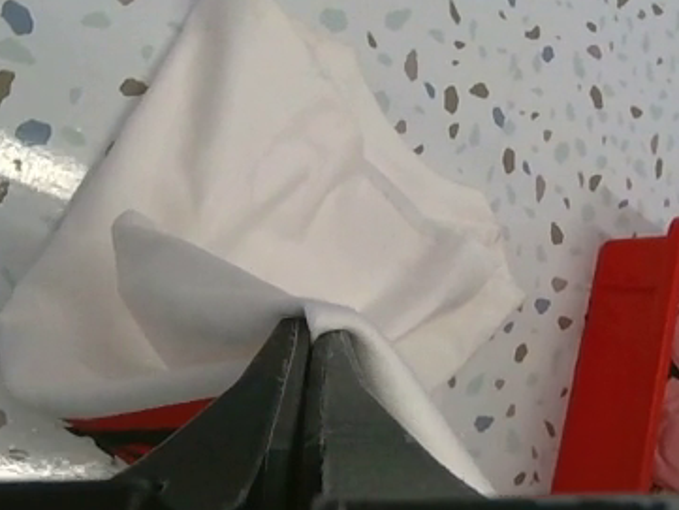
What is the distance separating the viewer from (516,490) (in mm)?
537

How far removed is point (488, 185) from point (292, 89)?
0.601 ft

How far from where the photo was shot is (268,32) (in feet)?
1.237

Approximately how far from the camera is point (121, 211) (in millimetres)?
332

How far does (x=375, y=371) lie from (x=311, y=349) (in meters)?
0.013

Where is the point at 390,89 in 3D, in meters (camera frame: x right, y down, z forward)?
(0.032, -0.104, 0.455)

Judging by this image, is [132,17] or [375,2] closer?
[132,17]

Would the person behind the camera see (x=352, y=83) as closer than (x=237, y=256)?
No

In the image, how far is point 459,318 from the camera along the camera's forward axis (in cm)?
45.6

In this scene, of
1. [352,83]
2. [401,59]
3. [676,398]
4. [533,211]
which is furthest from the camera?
[676,398]

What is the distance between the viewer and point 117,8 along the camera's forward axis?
0.346 metres

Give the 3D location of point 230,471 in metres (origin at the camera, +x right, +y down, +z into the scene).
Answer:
(-0.011, 0.022, 0.078)

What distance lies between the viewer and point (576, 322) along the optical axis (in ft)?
1.908

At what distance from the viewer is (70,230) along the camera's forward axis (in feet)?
1.061

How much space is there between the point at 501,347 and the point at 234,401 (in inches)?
17.51

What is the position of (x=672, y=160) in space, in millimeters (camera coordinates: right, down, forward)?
(312, -88, 675)

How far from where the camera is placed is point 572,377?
57.8 cm

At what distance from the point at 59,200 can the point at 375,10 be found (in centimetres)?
22.7

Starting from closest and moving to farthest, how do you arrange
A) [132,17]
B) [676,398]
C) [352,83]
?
1. [132,17]
2. [352,83]
3. [676,398]

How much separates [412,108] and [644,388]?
0.257 m

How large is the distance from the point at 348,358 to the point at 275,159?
273 mm

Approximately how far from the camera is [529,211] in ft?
1.780
